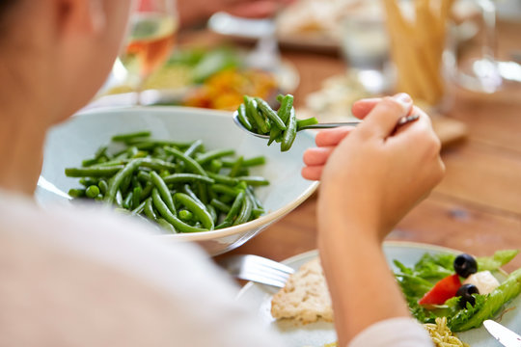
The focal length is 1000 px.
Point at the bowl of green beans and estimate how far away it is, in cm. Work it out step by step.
Location: (174, 173)
Opposite edges: (44, 153), (311, 192)
Size in pixels = √((311 - 44)² + (192 - 153)²) = 270 px
Actual size ≈ 24.7 cm
Distance = focal length · actual size / size in pixels = 1000 · 24.7 / 270 = 91.5 cm
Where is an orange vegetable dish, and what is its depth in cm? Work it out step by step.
Location: (233, 89)
Opposite edges: (183, 103), (275, 80)
Size in pixels = √((275 - 183)² + (103 - 80)²) = 95 px
Actual size ≈ 13.0 cm
Distance = focal length · actual size / size in pixels = 1000 · 13.0 / 95 = 136.8 cm
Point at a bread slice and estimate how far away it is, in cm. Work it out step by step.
Location: (304, 296)
Opposite edges: (281, 318), (322, 271)
Size in pixels = √((322 - 281)² + (318 - 271)²) = 62 px
Actual size ≈ 5.3 cm
Distance = focal length · actual size / size in pixels = 1000 · 5.3 / 62 = 85.5 cm
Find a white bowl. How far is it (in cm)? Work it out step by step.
Location: (180, 128)
Opposite edges: (47, 136), (315, 184)
Size in pixels = √((315 - 47)² + (184 - 136)²) = 272 px
Actual size ≈ 26.2 cm
Distance = focal length · actual size / size in pixels = 1000 · 26.2 / 272 = 96.3 cm
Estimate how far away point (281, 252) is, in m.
0.995
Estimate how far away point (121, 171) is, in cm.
90.5
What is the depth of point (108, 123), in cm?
100.1
